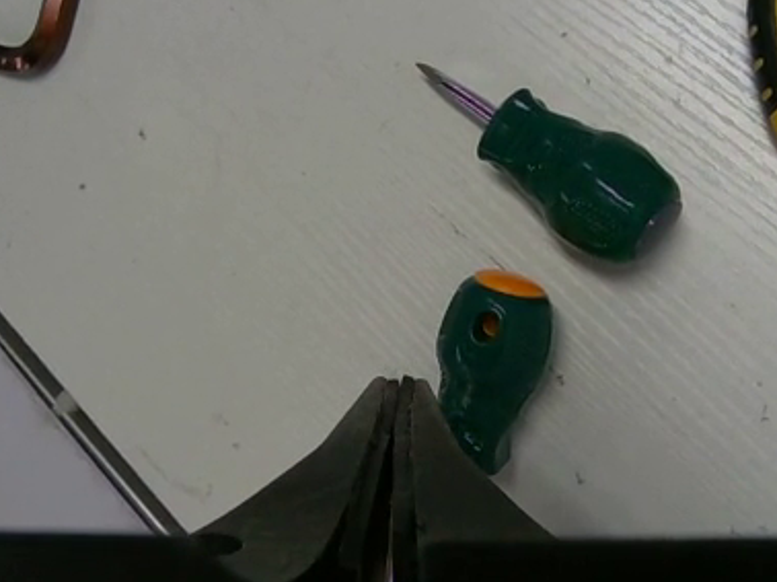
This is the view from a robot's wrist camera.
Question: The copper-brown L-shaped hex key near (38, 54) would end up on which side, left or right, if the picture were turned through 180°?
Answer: right

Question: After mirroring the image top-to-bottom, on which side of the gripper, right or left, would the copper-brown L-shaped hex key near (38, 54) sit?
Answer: left

